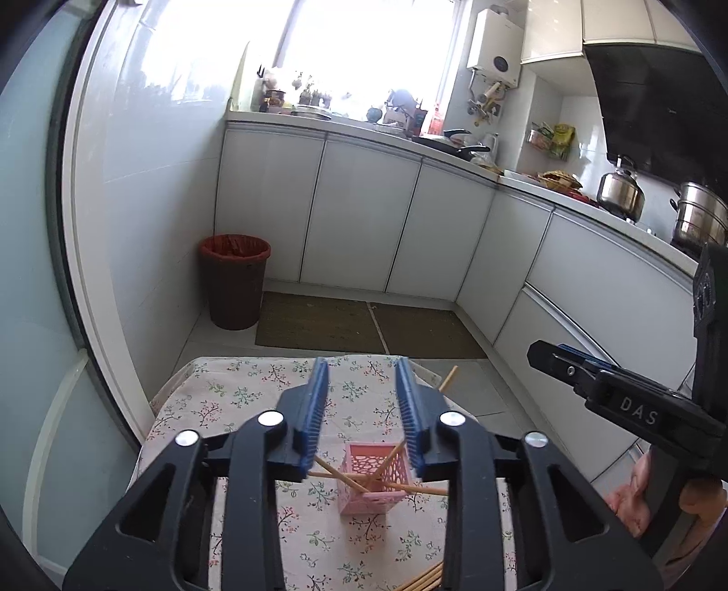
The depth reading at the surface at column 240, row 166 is 925mm.
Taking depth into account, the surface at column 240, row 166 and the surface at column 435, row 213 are 844mm apart.
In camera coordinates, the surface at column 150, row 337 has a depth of 557mm.
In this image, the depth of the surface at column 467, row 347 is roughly 1233mm.
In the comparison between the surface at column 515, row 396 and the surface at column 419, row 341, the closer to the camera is the surface at column 515, row 396.
